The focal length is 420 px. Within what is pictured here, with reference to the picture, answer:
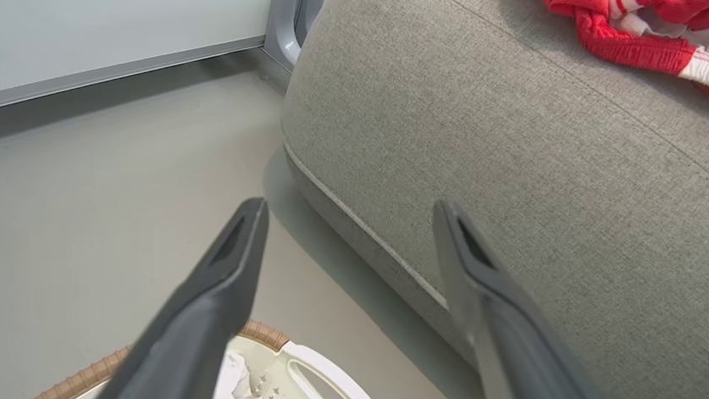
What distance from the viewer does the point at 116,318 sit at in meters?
0.374

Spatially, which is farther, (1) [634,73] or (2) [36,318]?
(2) [36,318]

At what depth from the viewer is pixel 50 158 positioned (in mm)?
454

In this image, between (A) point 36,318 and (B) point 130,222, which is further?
(B) point 130,222

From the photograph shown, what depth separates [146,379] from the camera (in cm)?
6.1

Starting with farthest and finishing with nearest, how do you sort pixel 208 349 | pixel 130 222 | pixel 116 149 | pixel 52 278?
1. pixel 116 149
2. pixel 130 222
3. pixel 52 278
4. pixel 208 349

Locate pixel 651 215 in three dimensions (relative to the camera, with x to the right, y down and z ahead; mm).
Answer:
(182, 10, 257)

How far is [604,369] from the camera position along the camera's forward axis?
300 mm

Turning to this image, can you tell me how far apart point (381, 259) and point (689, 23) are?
29.6 centimetres

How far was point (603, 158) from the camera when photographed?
0.870 feet

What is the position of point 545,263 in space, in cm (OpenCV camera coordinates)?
(13.6, 4.5, 29.9)

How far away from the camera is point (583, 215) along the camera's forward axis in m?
0.274

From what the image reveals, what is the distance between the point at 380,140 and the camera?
34.7cm

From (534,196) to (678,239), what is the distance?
0.085 m

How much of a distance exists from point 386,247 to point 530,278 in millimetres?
132

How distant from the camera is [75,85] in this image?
46.0 centimetres

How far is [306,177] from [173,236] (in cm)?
16.2

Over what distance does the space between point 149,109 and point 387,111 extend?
1.265ft

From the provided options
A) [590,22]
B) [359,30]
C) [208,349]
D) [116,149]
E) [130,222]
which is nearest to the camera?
[208,349]

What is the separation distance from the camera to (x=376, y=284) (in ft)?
1.639

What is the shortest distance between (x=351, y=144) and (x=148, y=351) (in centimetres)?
31.5

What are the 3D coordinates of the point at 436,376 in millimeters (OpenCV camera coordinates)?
(89, 192, 453)

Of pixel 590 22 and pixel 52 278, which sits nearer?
pixel 590 22
